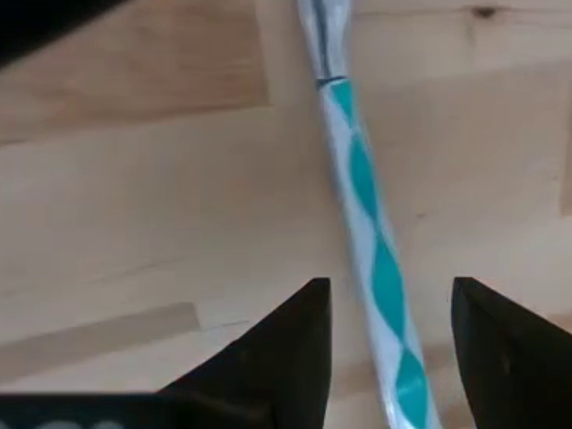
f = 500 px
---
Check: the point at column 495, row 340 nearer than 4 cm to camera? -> no
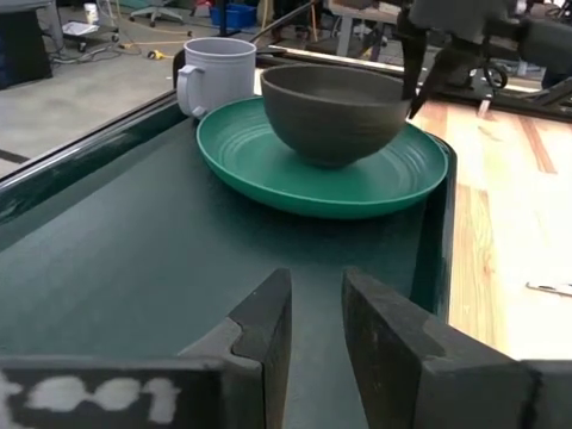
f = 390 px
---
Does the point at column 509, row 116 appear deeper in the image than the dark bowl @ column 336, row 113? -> yes
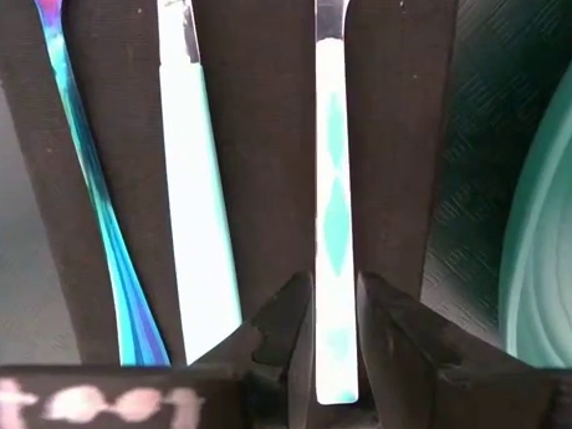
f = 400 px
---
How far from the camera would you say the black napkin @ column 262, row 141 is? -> 11.9 cm
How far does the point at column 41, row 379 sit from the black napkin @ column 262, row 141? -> 9.2 cm
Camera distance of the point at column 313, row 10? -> 10.6 cm
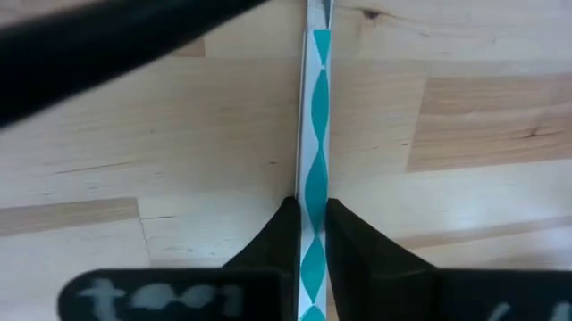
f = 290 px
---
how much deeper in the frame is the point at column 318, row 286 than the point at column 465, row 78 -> 2.3 cm
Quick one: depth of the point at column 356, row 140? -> 9.8 cm
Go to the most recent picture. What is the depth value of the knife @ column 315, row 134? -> 9.5 cm
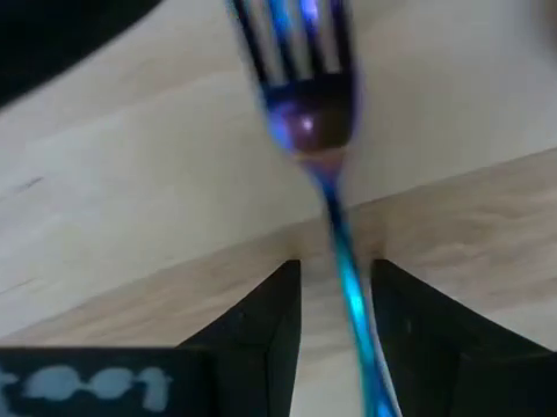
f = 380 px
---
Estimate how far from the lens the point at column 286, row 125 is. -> 9.2 cm
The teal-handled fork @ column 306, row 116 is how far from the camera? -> 9.0 cm
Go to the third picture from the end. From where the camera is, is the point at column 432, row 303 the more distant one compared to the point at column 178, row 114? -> yes
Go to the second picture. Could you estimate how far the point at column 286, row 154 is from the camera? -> 43.2 cm
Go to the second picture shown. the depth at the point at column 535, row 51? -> 28.2 cm
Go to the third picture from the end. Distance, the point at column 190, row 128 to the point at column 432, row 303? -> 10.3 cm
